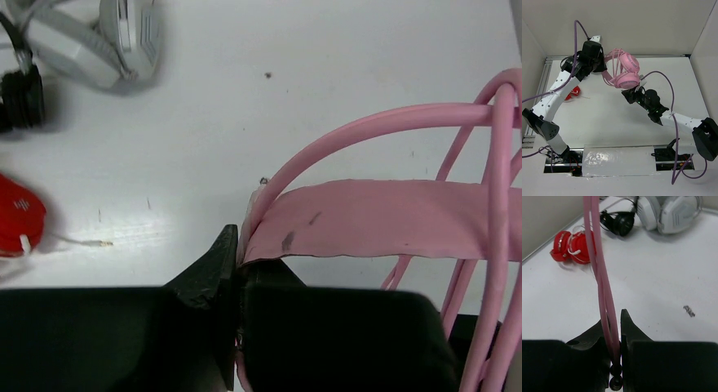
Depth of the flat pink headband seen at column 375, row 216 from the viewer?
Looking through the camera, the flat pink headband seen at column 375, row 216 is about 9 centimeters away.
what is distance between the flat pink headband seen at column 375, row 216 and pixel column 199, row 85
The distance from the flat pink headband seen at column 375, row 216 to pixel column 199, row 85 is 43 centimeters.
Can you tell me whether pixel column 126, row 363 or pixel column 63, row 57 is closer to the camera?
Weighing pixel column 126, row 363 against pixel column 63, row 57 for camera distance, the nearer is pixel column 126, row 363.
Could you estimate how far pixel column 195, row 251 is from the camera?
The distance from the camera to pixel column 195, row 251 is 45 centimeters.
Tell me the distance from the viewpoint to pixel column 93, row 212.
In camera coordinates, pixel column 93, row 212 has a depth of 42 centimeters.
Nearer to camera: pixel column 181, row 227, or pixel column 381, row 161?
Of pixel column 181, row 227 and pixel column 381, row 161, nearest the camera position is pixel column 181, row 227.
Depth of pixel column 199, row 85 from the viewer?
Pixel column 199, row 85 appears at a camera distance of 47 centimeters.
